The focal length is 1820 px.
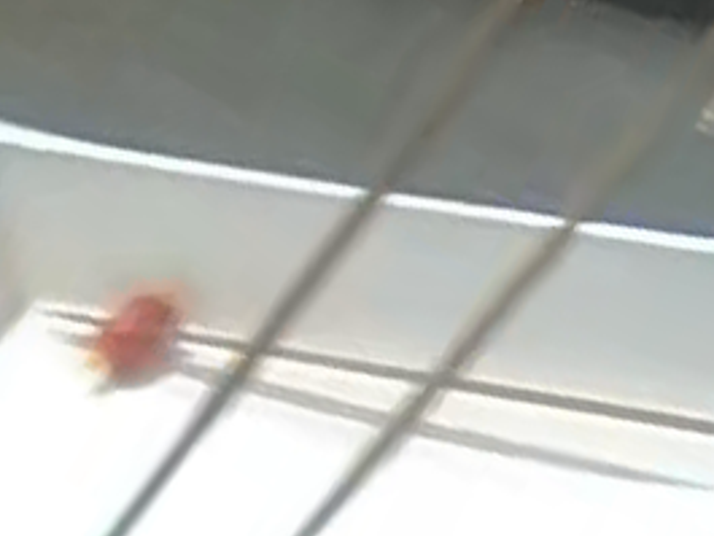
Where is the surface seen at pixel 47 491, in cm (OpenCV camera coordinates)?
(-11.3, 8.2, 70.0)

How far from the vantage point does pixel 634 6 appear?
2330 millimetres

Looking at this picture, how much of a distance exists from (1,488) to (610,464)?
23.3 centimetres

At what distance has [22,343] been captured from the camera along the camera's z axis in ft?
2.248

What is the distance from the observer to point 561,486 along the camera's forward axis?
620 mm

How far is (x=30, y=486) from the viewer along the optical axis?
2.296 feet

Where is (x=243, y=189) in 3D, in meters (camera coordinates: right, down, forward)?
(-0.042, -0.030, 0.693)

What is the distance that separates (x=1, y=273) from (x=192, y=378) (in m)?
0.110

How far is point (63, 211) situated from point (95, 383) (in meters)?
0.078

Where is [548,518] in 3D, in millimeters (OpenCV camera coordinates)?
(66, 86, 627)

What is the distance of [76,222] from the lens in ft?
2.377

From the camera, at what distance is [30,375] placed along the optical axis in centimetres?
68.7

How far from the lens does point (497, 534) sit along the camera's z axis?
637 mm

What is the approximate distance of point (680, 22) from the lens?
2.415 m

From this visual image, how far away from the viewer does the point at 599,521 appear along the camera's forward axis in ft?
2.041
